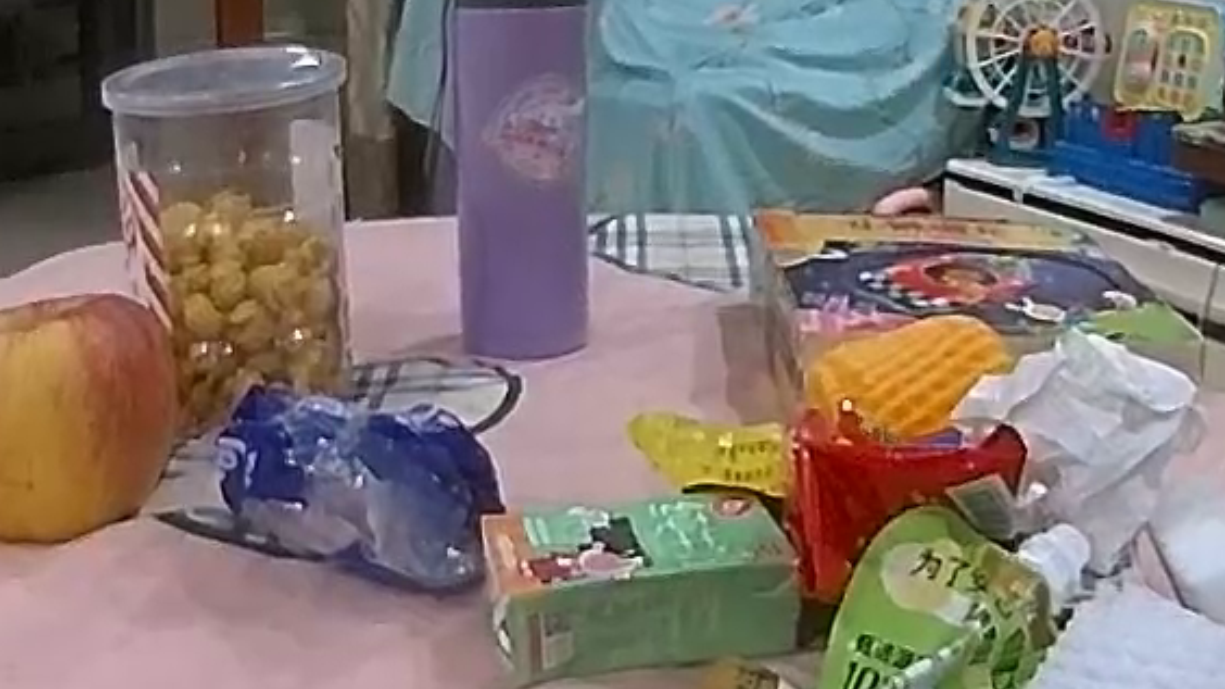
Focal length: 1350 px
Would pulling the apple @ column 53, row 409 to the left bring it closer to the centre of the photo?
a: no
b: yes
a
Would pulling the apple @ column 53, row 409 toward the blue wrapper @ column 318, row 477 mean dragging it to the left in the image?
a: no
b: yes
a
